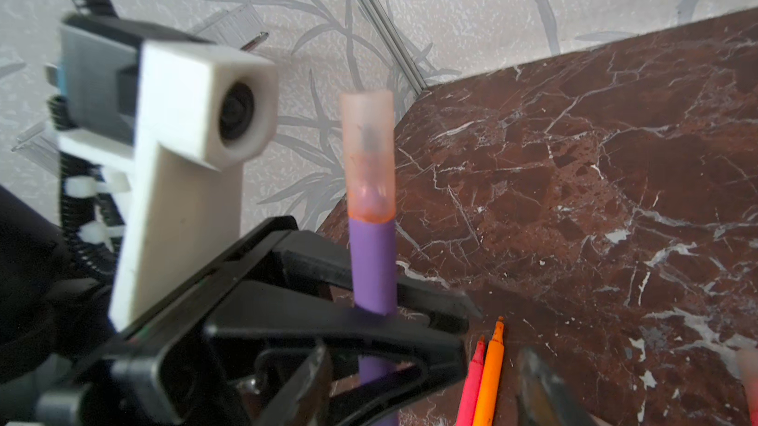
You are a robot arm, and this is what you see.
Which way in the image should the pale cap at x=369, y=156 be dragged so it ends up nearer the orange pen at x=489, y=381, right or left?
right
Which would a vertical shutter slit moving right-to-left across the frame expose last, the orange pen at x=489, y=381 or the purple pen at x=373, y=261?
the purple pen
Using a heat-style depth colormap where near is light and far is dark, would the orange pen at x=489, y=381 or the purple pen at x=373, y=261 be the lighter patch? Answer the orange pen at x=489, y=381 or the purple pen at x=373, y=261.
the purple pen
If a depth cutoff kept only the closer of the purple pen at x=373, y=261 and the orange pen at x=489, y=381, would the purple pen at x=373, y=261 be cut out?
no
